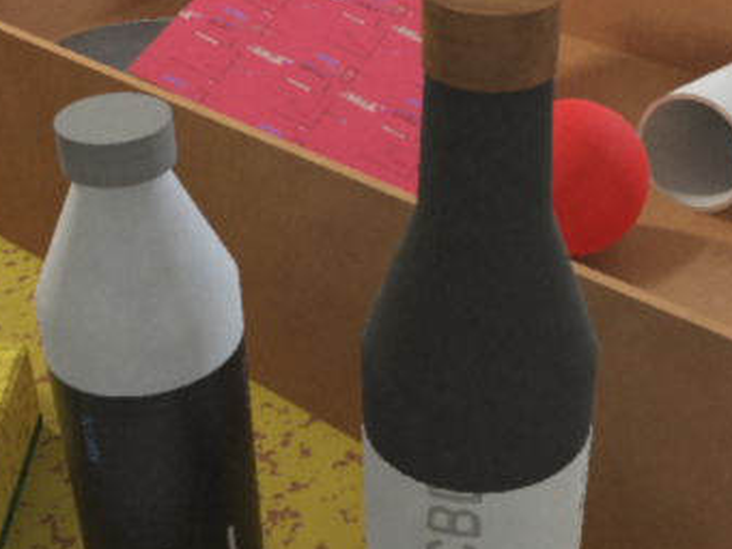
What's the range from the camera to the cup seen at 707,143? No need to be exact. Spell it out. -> Twenty-five inches
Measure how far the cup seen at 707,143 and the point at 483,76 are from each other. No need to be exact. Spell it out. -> Seventeen inches
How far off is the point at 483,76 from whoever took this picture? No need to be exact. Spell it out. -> Nine inches
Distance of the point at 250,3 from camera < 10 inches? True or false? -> False
